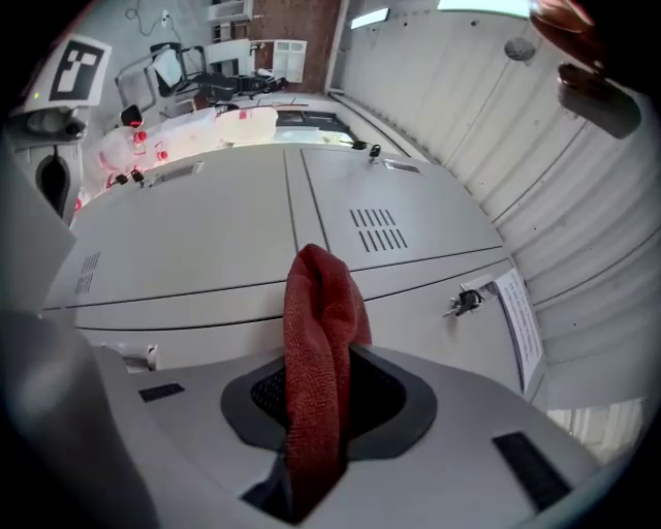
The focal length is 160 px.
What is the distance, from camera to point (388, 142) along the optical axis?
153.9 cm

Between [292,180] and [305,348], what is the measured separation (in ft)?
0.706

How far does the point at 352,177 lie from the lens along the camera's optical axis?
0.770 ft

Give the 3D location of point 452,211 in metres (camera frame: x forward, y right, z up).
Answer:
(0.255, 0.240, 0.107)

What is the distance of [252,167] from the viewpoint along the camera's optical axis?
0.207 m

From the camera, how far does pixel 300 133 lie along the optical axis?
1.990 metres

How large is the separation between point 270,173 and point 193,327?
22.0 cm

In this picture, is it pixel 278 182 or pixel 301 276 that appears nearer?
pixel 301 276

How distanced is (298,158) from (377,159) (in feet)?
0.543

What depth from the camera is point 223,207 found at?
0.164m

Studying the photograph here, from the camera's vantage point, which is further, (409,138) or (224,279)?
(409,138)

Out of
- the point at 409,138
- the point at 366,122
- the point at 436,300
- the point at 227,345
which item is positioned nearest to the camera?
the point at 227,345

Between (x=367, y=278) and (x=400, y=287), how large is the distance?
0.126 feet

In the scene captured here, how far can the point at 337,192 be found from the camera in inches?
8.19

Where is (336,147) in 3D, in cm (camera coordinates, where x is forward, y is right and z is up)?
(28.1, 0.9, 24.7)

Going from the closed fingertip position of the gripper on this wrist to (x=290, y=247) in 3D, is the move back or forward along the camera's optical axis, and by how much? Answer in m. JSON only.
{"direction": "forward", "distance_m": 0.049}

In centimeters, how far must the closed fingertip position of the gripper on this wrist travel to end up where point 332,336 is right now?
1.9

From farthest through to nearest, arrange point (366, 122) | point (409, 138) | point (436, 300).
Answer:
1. point (366, 122)
2. point (409, 138)
3. point (436, 300)

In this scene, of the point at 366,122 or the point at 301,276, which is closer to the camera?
the point at 301,276

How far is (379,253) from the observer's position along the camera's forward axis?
171 millimetres

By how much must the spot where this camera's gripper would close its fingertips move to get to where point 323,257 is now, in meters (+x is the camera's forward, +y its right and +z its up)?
(0.006, 0.001, 0.058)

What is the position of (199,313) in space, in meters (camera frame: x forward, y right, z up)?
(0.110, -0.116, -0.043)

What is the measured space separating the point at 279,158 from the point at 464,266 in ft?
1.125

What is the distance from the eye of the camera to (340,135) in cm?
218.0

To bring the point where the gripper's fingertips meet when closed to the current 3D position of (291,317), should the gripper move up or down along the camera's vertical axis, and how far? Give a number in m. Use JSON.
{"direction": "up", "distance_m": 0.022}

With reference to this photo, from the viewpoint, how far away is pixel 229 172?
0.196m

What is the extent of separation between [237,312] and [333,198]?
0.571ft
